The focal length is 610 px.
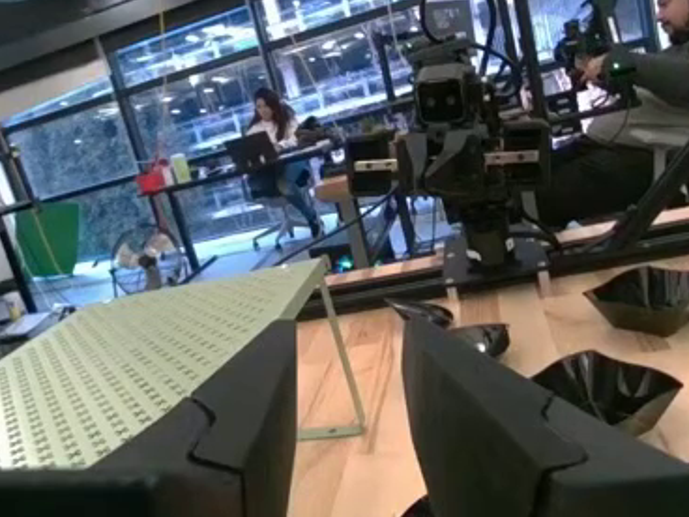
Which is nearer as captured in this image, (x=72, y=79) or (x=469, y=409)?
(x=469, y=409)

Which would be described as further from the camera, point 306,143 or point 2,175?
point 2,175

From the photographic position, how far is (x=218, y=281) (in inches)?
19.94

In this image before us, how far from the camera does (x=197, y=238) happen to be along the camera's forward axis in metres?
4.29

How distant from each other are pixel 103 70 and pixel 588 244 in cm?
420.9

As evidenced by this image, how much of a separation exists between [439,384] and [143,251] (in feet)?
15.08

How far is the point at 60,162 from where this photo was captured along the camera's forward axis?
439.1 centimetres

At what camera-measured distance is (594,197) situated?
85.12 inches

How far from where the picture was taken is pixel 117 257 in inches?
173.79

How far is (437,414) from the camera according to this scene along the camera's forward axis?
0.09 metres

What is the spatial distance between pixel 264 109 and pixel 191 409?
13.497 ft

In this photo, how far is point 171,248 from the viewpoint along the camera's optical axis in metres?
4.35

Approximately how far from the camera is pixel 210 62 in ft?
13.51

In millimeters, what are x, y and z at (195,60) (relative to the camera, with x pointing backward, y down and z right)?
(-4126, -1376, -1041)

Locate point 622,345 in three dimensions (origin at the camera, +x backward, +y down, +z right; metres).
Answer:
(-0.546, 0.075, 0.240)

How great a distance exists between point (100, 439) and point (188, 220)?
4138mm

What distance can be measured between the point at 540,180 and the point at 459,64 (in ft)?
0.44

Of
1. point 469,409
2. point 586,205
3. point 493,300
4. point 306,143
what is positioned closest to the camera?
point 469,409

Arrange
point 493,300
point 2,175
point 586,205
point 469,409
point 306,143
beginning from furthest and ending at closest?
point 2,175 → point 306,143 → point 586,205 → point 493,300 → point 469,409

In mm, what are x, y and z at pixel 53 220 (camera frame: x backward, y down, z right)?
(-4243, -278, -2117)

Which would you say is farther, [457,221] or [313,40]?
[313,40]

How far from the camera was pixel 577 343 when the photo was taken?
56.9cm

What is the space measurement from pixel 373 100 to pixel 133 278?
2113 mm
